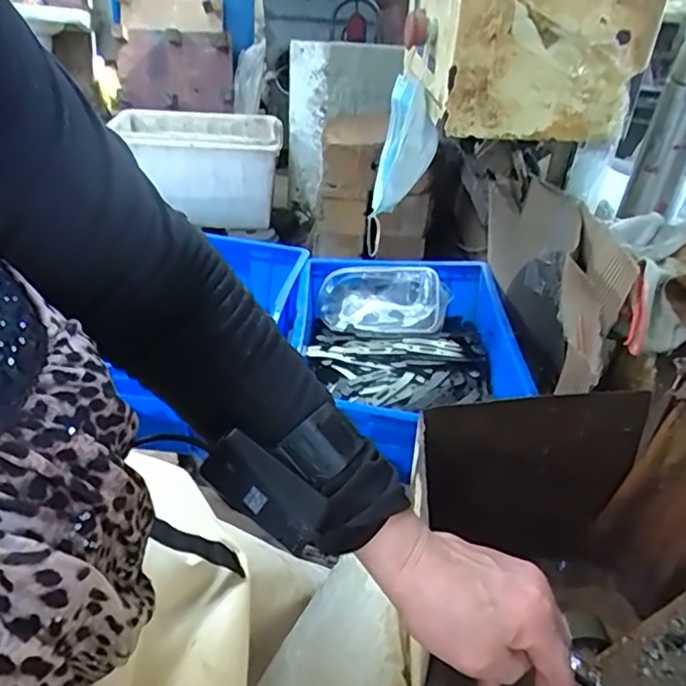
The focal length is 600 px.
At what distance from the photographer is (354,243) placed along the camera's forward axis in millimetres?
2341

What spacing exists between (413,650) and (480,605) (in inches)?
7.08

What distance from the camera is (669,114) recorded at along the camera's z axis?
2.399 feet

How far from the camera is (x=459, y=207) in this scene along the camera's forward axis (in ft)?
7.76

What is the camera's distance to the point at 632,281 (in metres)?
0.56

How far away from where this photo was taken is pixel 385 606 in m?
0.50

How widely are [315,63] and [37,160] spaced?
7.685ft

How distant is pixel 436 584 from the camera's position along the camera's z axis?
33.6cm

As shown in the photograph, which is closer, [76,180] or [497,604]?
[76,180]

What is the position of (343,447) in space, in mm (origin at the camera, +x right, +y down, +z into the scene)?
(0, 61, 354)

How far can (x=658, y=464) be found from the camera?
0.54m

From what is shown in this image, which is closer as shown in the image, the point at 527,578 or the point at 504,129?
the point at 527,578

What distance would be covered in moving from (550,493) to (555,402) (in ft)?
0.41

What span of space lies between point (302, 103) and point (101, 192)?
233.5 cm

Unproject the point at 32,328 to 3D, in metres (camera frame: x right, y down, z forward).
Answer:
(-0.120, -0.006, 0.234)

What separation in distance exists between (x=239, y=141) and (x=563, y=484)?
2119 mm

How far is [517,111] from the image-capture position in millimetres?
636

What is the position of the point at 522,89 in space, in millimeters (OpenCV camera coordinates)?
(185, -260, 620)

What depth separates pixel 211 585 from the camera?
0.48m

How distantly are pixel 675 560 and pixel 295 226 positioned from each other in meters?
2.28

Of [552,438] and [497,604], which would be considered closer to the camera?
[497,604]

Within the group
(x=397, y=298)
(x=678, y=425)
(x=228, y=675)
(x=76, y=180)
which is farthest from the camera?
(x=397, y=298)

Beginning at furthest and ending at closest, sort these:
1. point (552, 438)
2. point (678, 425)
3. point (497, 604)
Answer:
1. point (552, 438)
2. point (678, 425)
3. point (497, 604)
